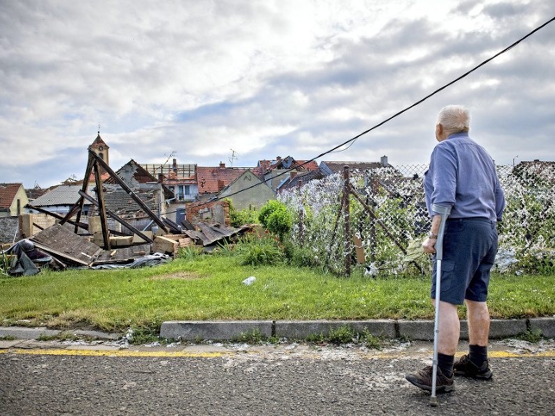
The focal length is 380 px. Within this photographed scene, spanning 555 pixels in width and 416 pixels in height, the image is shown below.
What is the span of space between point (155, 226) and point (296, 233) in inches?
283

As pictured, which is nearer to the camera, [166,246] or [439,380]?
[439,380]

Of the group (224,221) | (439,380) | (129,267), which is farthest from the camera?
(224,221)

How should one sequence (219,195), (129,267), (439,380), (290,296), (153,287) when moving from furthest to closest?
(219,195) → (129,267) → (153,287) → (290,296) → (439,380)

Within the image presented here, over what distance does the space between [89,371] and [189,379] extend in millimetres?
991

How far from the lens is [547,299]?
441 centimetres

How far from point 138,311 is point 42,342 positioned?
1.06 m

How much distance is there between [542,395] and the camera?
2544mm

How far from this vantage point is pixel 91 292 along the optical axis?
257 inches

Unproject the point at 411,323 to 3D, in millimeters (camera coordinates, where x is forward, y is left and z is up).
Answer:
(3981, -1434, -1240)

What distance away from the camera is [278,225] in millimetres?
9990

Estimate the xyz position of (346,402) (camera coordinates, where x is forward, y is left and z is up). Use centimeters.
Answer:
(262, -49, -136)

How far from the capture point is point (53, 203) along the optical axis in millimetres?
58021

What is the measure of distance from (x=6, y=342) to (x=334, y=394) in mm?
3874

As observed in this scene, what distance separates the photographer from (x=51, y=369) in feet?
11.5

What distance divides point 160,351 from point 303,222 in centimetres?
581

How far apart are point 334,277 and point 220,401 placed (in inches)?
167

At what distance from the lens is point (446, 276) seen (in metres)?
2.74

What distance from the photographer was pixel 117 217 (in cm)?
1216

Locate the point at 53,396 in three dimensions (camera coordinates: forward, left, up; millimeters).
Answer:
(2917, 1688, -1429)

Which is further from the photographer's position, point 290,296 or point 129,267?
point 129,267

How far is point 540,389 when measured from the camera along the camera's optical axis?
8.67ft
